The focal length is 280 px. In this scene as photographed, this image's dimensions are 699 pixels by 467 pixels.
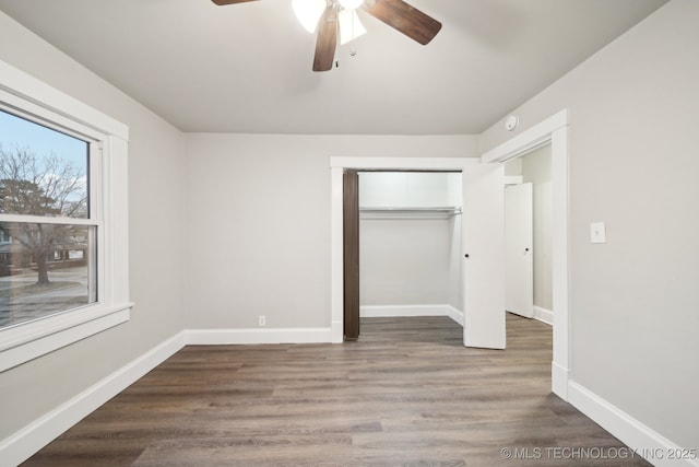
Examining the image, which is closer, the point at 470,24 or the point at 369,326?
the point at 470,24

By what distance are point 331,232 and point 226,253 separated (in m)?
1.22

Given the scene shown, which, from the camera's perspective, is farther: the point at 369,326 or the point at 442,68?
the point at 369,326

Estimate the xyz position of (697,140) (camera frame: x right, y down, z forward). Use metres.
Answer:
(1.64, -0.44, 1.31)

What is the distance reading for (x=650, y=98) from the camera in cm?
150

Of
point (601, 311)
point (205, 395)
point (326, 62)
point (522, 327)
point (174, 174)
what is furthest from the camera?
point (522, 327)

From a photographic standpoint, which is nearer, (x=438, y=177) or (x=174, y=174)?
(x=174, y=174)

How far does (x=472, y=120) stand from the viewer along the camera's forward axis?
2840mm

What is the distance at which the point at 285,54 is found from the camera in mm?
1769

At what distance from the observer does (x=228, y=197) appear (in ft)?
10.4

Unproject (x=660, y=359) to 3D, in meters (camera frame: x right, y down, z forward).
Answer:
(1.64, 0.66, 1.47)

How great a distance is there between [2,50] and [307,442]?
107 inches

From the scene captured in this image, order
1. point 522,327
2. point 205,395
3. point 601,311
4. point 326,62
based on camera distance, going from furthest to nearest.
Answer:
point 522,327 > point 205,395 > point 601,311 > point 326,62

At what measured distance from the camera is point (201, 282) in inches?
125

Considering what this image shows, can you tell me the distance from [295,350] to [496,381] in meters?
1.92

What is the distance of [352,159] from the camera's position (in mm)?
3174

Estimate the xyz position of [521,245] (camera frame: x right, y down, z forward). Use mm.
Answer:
(2604, 182, 4223)

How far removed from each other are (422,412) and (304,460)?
85 centimetres

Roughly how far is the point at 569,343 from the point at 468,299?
1114mm

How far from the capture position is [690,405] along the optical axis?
1349 mm

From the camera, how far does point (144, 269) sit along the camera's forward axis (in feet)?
8.28

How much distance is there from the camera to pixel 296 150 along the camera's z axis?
3.20 m

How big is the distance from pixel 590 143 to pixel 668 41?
1.90 feet
